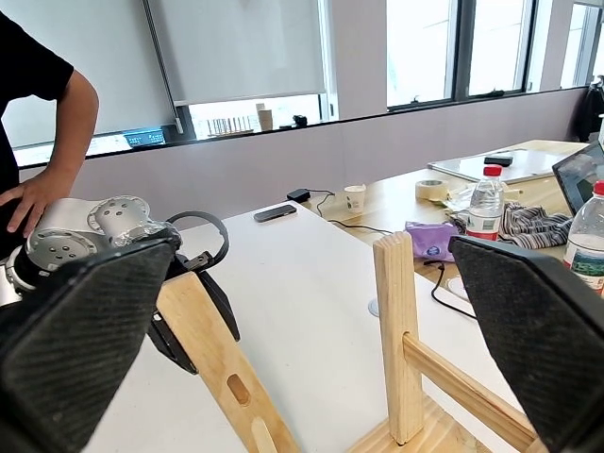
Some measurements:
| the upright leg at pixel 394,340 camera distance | 255 millimetres |
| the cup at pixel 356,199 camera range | 1047 millimetres |
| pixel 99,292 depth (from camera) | 62 millimetres |
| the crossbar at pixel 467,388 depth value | 204 millimetres |
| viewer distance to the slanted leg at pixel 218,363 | 235 millimetres |
